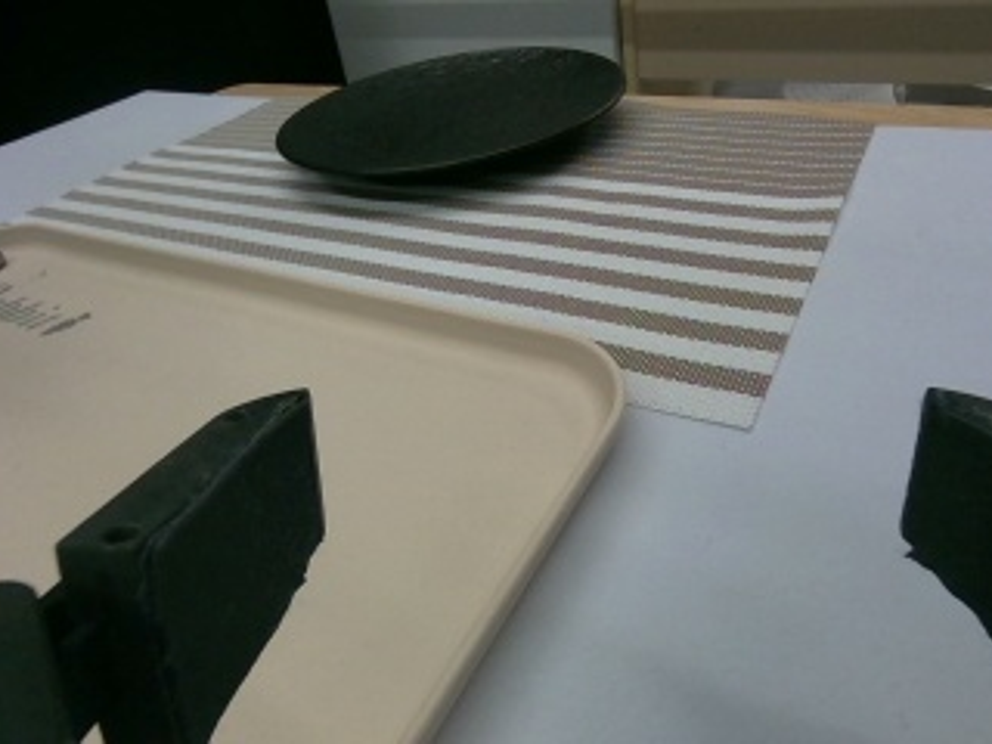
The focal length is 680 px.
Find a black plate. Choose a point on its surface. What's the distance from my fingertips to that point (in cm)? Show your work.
Where the fingertips would meet: at (607, 410), depth: about 11.2 cm
Black plate: at (451, 103), depth: about 43.2 cm
Ahead = object depth - fingertip depth = 43.2 - 11.2 = 32.0 cm
Right of the fingertips: about -7.5 cm
Down from the fingertips: about -17.8 cm
Distance = sqrt(ahead^2 + right^2 + down^2) = sqrt(32.0^2 + (-7.5)^2 + (-17.8)^2) = 37.4 cm
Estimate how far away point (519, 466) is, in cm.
19.2
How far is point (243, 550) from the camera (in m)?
0.075
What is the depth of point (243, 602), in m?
0.075
